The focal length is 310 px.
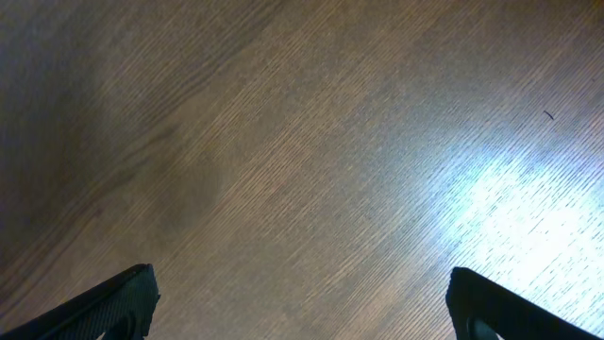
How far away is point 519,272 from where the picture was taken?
0.824ft

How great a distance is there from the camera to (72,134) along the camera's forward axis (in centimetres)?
26.5

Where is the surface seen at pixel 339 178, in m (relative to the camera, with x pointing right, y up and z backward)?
(0.033, -0.008, -0.256)

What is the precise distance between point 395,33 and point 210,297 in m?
0.272

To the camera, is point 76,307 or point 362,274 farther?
point 362,274

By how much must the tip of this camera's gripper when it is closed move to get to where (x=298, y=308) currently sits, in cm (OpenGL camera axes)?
(0.0, -8.4, -16.5)

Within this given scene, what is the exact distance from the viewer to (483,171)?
0.822 ft

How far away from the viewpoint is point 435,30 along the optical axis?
25.0cm

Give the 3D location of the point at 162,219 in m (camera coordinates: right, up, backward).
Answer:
(-0.118, -0.044, -0.263)

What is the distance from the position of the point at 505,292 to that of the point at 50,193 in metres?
0.332

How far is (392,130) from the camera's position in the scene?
0.830ft

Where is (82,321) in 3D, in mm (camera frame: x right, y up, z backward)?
(-46, -33, -65)

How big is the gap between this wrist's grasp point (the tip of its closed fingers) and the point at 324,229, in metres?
0.165

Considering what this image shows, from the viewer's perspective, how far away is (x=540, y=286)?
0.822 feet

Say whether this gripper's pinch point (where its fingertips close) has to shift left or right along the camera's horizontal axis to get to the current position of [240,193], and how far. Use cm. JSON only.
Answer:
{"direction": "left", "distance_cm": 5.0}

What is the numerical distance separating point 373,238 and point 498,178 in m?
0.114

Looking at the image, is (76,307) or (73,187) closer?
(76,307)

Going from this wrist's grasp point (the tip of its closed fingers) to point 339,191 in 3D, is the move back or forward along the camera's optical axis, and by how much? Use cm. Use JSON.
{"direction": "forward", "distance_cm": 16.1}

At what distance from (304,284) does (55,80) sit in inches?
11.01

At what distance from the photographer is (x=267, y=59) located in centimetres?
25.6

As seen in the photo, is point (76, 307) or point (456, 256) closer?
point (76, 307)

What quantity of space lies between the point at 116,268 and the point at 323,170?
0.200m

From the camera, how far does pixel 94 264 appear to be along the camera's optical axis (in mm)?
267

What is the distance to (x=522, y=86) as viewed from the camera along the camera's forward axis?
24.7 cm

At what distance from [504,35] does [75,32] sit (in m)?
0.363
